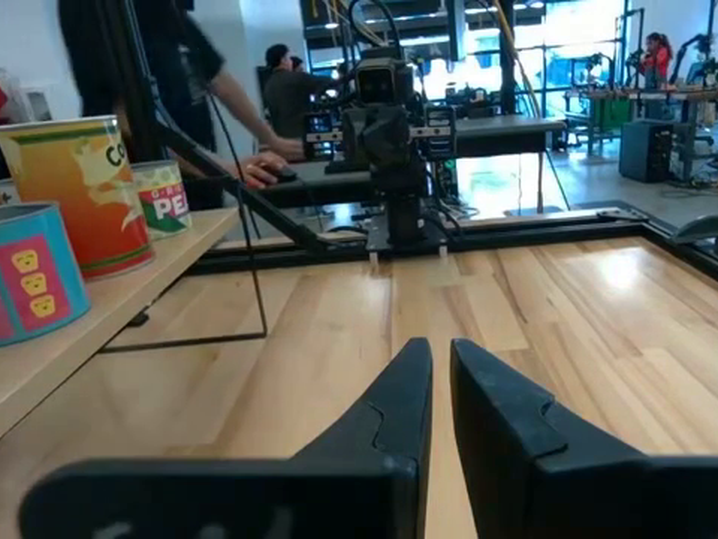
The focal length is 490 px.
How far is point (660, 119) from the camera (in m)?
5.27
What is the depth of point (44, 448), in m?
0.39
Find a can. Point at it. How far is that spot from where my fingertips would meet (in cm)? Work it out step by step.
Where the fingertips would meet: pixel (442, 356), depth ~ 10.9 cm
Can: pixel (68, 163), depth ~ 28.9 cm
Ahead = object depth - fingertip depth = 28.9 - 10.9 = 18.0 cm
Right of the fingertips ~ -20.6 cm
Down from the fingertips ~ -8.4 cm
Straight-line distance = sqrt(ahead**2 + right**2 + down**2) = sqrt(18.0**2 + (-20.6)**2 + (-8.4)**2) = 28.6 cm
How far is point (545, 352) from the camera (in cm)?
46.5
